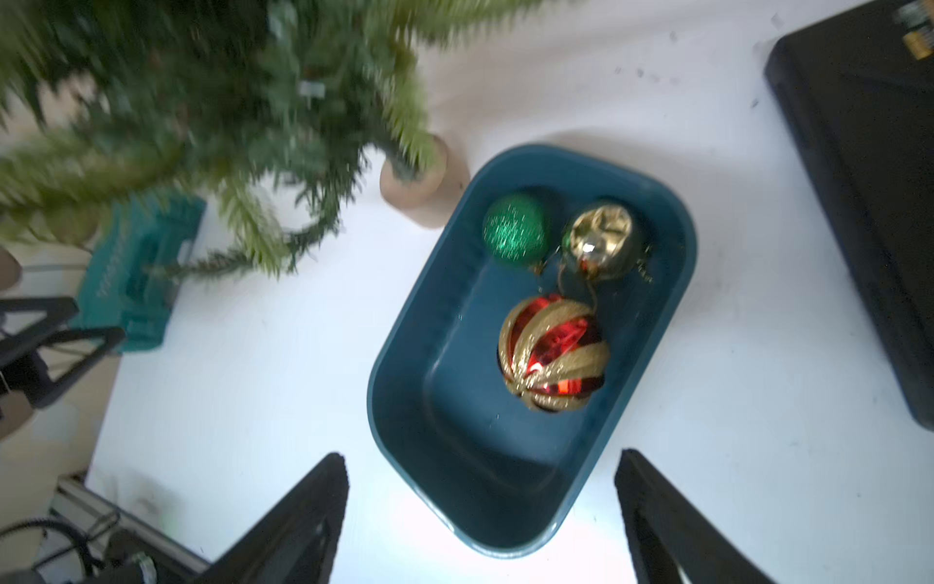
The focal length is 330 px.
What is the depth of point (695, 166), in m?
0.256
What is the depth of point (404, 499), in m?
0.296
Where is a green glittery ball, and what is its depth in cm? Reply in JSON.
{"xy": [517, 220], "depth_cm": 25.4}
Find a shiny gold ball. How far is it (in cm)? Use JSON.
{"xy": [604, 236], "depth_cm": 22.1}
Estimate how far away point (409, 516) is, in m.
0.291
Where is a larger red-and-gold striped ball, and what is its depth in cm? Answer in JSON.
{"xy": [552, 351], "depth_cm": 20.8}
